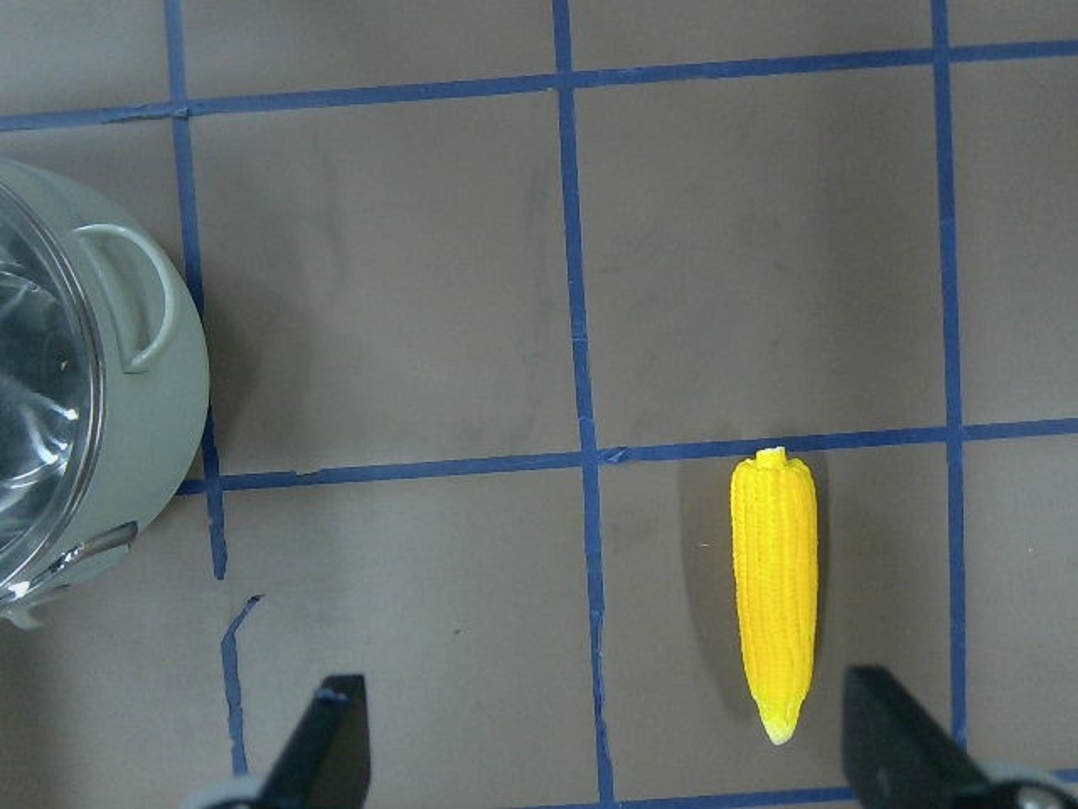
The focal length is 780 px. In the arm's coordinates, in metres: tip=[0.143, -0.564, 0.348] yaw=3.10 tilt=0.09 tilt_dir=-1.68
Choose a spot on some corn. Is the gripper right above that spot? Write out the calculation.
Corn: pixel (772, 492)
Spot straight below the gripper: (563, 489)
Gap right in the picture: about 0.122 m
Gap up in the picture: about 0.000 m
Picture right, in the arm's axes = (cos(yaw), sin(yaw)) = (cos(3.10), sin(3.10)) = (-0.999, 0.042)
Picture up, in the arm's axes = (-sin(yaw), cos(yaw)) = (-0.042, -0.999)
Move = gap right * picture right + gap up * picture up = 0.122 * (-0.999, 0.042) + 0.000 * (-0.042, -0.999) = (-0.122, 0.005) m
Goal = tip + move = (0.143, -0.564) + (-0.122, 0.005) = (0.021, -0.559) m
Distance to move = sqrt((-0.122)^2 + 0.005^2) = 0.122 m
Lined up (within 0.02 m)? 0.122 >= 0.02, so no
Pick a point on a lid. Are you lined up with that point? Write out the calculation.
Lid: pixel (51, 371)
Spot straight below the gripper: (563, 489)
Gap right in the picture: about -0.303 m
Gap up in the picture: about 0.081 m
Picture right, in the arm's axes = (cos(yaw), sin(yaw)) = (cos(3.10), sin(3.10)) = (-0.999, 0.042)
Picture up, in the arm's axes = (-sin(yaw), cos(yaw)) = (-0.042, -0.999)
Move = gap right * picture right + gap up * picture up = -0.303 * (-0.999, 0.042) + 0.081 * (-0.042, -0.999) = (0.299, -0.094) m
Goal = tip + move = (0.143, -0.564) + (0.299, -0.094) = (0.442, -0.658) m
Distance to move = sqrt(0.299^2 + (-0.094)^2) = 0.313 m
Lined up (within 0.02 m)? 0.313 >= 0.02, so no
